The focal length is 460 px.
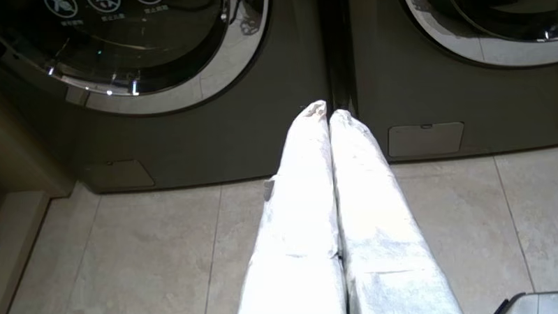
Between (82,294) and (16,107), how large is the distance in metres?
0.451

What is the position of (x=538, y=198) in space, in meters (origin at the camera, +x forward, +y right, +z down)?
(0.969, 0.561, 0.089)

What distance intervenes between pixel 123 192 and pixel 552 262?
1.024 metres

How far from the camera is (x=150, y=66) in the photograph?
86.7 centimetres

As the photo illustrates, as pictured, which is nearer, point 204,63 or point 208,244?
point 204,63

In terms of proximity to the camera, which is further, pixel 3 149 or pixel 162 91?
pixel 3 149

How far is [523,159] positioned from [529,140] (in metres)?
0.049

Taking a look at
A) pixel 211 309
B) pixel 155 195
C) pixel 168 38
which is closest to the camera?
pixel 168 38

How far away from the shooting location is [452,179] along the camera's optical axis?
1035 millimetres

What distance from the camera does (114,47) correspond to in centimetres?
83.1

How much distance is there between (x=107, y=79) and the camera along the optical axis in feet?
2.895

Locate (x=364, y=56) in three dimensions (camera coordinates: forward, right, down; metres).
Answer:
(0.842, 0.160, -0.189)

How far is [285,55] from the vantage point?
84.4cm

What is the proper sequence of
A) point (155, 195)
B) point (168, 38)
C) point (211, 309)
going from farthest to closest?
point (155, 195)
point (211, 309)
point (168, 38)

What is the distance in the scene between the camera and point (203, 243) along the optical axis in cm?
109.0

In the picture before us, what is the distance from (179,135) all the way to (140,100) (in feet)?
0.439

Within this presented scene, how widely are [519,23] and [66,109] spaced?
0.885 m

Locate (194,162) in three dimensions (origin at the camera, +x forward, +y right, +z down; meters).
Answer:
(1.093, -0.201, 0.012)

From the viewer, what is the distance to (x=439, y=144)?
101.7 centimetres

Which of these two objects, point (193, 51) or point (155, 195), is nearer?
point (193, 51)

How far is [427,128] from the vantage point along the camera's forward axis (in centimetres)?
97.6

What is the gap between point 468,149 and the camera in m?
1.028

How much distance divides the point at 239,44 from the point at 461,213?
0.594 meters
